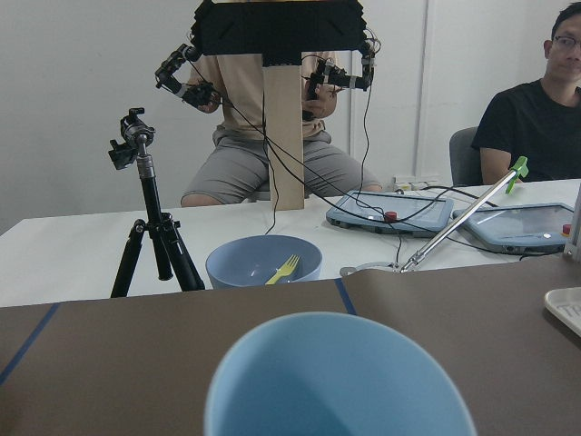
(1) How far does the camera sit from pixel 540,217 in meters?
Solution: 1.012 metres.
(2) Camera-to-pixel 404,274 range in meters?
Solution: 0.624 metres.
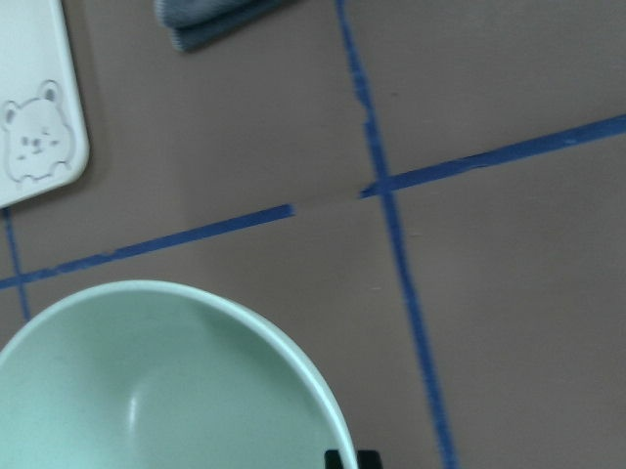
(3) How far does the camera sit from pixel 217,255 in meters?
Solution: 0.370 metres.
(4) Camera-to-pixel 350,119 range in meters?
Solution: 0.318 metres.
